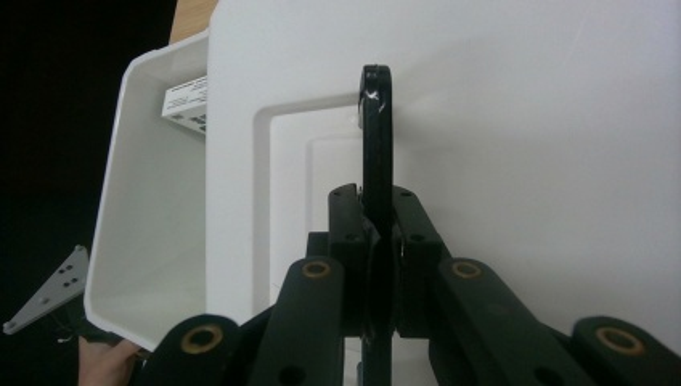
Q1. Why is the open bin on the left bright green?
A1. The open bin on the left is actually white, not bright green.

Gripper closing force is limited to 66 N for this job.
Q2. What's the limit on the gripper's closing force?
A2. 66 N

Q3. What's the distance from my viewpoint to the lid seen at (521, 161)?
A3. 4.8 inches.

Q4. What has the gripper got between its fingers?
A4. It is holding a slim, dark object with a rounded end.

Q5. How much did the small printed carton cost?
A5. The photo can't tell us that.

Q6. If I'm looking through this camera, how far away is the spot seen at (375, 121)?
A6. 3.4 inches.

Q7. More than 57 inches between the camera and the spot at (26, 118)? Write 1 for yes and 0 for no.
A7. 0

